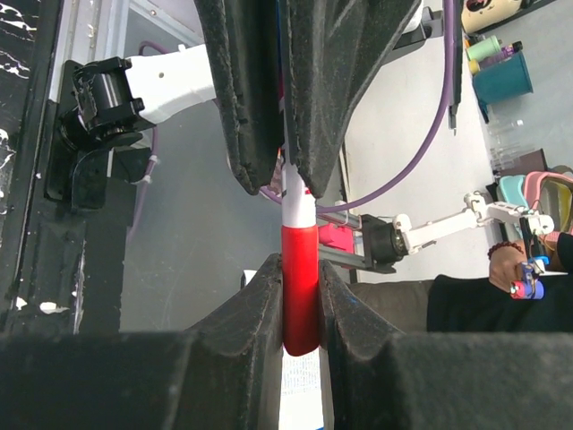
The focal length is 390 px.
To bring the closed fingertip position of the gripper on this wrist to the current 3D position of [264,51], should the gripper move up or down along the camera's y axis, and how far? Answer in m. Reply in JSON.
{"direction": "up", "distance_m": 0.061}

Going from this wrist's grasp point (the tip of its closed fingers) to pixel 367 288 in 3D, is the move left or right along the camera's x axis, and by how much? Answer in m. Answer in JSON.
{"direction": "right", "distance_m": 0.231}

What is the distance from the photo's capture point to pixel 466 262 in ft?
6.00

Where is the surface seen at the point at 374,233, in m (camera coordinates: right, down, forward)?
(0.243, 0.050, 1.052)

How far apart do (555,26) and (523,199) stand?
48.79 inches

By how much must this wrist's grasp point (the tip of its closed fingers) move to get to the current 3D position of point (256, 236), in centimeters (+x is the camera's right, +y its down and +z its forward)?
(-6.3, 2.3, 60.9)

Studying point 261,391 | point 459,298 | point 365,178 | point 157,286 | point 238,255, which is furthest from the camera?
point 365,178

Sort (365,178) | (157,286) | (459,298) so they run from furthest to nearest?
(365,178) → (459,298) → (157,286)

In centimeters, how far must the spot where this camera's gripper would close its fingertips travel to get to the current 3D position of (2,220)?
43.4

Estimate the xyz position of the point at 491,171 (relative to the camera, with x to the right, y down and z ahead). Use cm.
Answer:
(113.6, -24.0, 207.5)

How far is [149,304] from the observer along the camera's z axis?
1.815 ft

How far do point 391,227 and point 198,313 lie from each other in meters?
0.62

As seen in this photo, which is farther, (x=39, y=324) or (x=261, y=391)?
(x=39, y=324)

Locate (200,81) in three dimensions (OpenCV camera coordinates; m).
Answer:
(-0.092, -0.144, 0.426)

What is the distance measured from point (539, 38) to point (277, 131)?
293.7 centimetres

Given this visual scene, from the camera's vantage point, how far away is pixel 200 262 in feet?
2.10

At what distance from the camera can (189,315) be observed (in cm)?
60.0

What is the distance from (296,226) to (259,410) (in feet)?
0.19

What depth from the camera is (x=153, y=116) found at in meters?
0.44

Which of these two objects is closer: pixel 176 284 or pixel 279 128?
pixel 279 128

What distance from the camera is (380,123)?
2318 mm

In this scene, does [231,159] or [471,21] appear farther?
[471,21]

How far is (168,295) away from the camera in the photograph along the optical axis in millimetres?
581

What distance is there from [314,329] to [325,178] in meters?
0.05

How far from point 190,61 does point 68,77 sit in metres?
0.22

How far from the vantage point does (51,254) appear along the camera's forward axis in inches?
18.57

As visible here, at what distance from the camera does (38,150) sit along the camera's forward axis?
1.600ft
